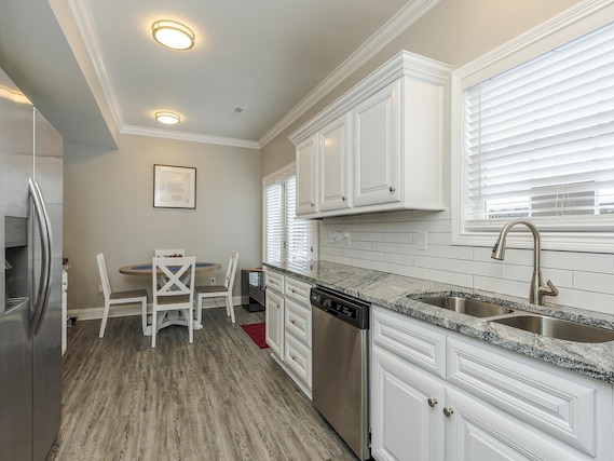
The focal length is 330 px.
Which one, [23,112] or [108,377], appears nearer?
[23,112]

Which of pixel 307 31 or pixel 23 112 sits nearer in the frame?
pixel 23 112

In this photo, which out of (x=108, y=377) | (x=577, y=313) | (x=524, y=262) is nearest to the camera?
(x=577, y=313)

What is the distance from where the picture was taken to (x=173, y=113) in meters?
4.05

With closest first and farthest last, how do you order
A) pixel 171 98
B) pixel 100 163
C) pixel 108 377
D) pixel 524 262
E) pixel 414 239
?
pixel 524 262 < pixel 414 239 < pixel 108 377 < pixel 171 98 < pixel 100 163

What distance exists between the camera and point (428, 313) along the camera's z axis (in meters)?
1.28

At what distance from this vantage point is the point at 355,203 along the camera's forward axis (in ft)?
7.42

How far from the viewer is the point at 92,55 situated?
2640mm

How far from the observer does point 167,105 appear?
12.6 feet

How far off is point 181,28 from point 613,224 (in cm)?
276

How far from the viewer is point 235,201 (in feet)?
17.5

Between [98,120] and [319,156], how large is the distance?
8.18 ft

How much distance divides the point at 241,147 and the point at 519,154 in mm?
4422

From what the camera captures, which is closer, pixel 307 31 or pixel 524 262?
pixel 524 262

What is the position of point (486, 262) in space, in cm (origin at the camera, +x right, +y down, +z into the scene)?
(94, 17, 170)

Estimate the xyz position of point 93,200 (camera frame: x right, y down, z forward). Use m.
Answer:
(-2.94, -0.42, 4.53)

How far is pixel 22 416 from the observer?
4.36 ft

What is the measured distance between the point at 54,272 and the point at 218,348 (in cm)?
200

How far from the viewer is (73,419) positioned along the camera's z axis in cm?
212

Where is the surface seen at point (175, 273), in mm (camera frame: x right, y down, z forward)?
(-1418, 466, 3548)

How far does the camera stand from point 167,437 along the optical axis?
1.95m

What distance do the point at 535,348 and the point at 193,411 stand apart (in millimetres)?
2126

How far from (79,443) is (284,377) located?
1.39 meters
